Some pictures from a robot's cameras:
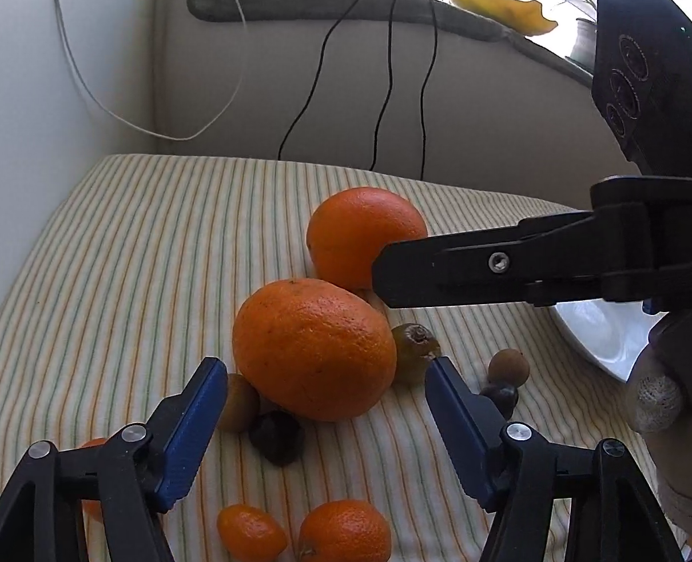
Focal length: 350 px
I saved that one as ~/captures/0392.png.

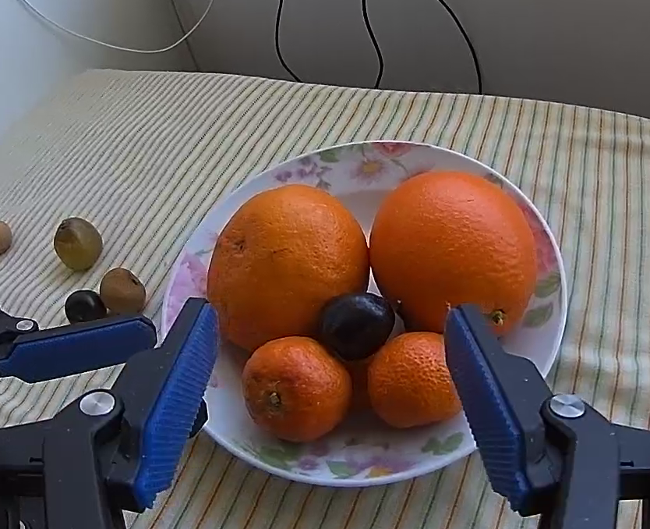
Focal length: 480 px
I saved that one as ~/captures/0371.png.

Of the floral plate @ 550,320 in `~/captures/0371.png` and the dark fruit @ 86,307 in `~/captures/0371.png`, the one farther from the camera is the dark fruit.
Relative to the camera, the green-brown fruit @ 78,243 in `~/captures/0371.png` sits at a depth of twenty-eight centimetres.
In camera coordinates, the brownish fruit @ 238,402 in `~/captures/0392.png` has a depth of fourteen centimetres.
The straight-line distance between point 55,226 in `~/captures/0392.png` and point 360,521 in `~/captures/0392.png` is twenty-eight centimetres.
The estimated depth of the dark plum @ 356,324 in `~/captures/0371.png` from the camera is seventeen centimetres.
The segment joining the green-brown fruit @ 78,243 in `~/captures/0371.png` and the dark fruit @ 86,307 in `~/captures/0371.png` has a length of five centimetres.
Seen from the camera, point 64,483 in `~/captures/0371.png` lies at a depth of six centimetres.
